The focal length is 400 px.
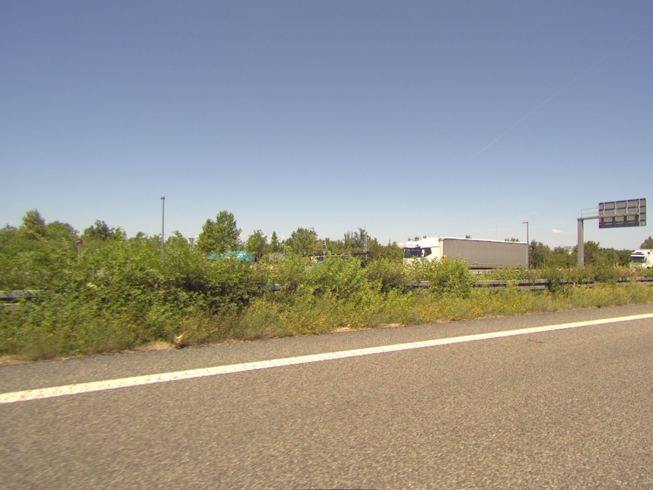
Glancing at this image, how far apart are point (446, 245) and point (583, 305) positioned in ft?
99.5

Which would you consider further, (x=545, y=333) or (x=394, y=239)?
(x=394, y=239)

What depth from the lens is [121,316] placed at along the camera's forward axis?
6179mm

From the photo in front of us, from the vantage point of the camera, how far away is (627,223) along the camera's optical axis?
1747 inches

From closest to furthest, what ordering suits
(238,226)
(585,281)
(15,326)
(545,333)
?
(15,326), (545,333), (585,281), (238,226)

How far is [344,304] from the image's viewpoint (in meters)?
8.06

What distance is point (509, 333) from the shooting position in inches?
283

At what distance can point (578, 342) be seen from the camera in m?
6.59

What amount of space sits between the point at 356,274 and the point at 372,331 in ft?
5.92

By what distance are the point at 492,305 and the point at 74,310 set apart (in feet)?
28.5

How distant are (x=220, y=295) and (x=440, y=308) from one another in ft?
15.7

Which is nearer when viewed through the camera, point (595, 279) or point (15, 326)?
point (15, 326)

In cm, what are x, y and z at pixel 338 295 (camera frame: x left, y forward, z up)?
(-27, 853, -104)

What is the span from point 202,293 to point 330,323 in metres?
2.40

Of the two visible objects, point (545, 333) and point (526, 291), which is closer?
point (545, 333)

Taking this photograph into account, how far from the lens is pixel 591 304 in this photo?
11268mm

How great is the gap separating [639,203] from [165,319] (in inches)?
2079

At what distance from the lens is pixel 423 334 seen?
693cm

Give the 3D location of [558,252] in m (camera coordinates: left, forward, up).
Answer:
(-43.82, 74.33, -1.29)

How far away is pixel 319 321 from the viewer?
24.4 ft

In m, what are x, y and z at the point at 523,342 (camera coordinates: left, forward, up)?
(-3.23, 6.45, -1.53)

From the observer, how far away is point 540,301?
10.5 metres

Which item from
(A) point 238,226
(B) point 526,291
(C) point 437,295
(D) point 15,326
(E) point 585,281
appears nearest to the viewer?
(D) point 15,326
